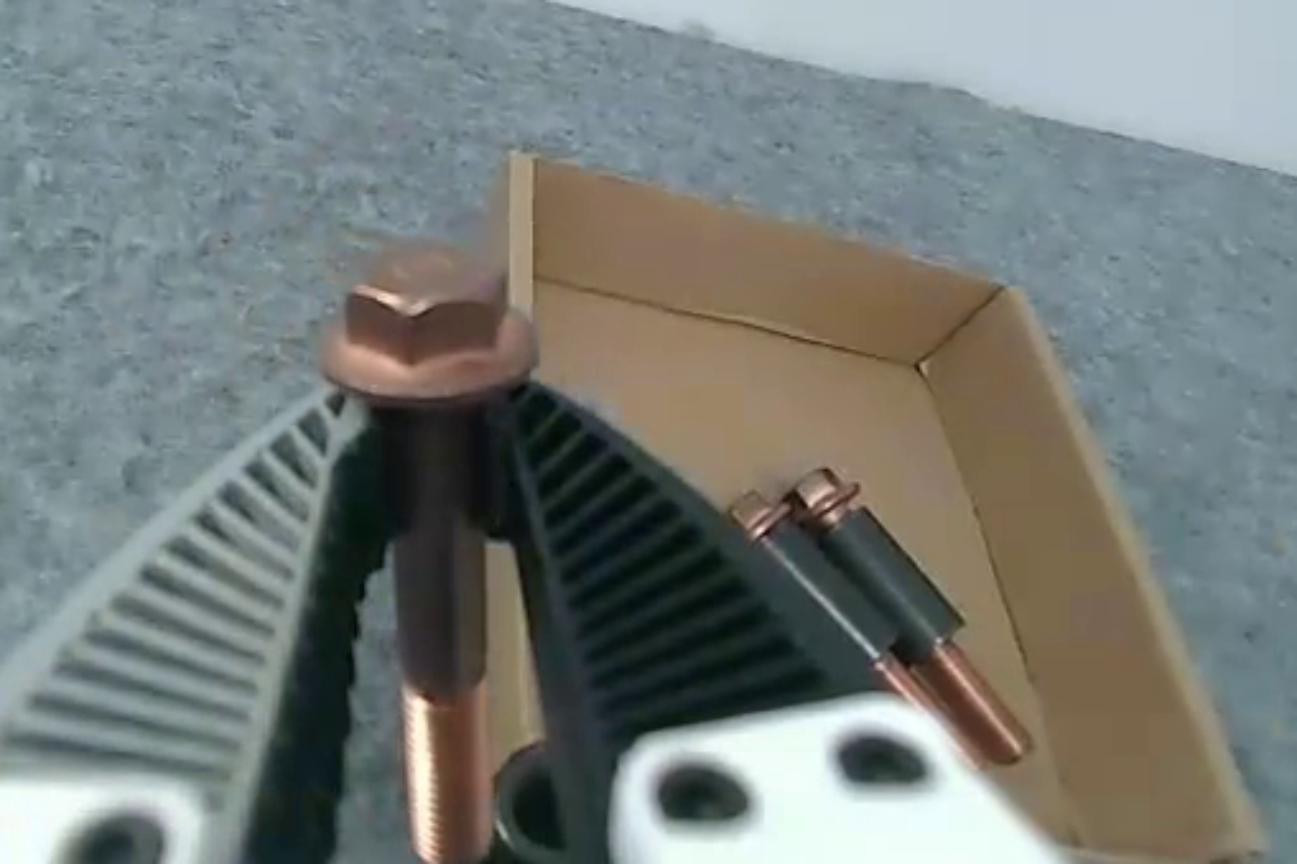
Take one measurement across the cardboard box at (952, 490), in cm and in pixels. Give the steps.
True size ≈ 17.5 cm
Opposite edges: (604, 176), (1221, 732)
Apparent size = √((1221 - 604)² + (732 - 176)²) = 831 px
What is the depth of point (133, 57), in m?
0.298
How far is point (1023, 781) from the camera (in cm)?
24.5
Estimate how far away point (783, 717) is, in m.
0.074
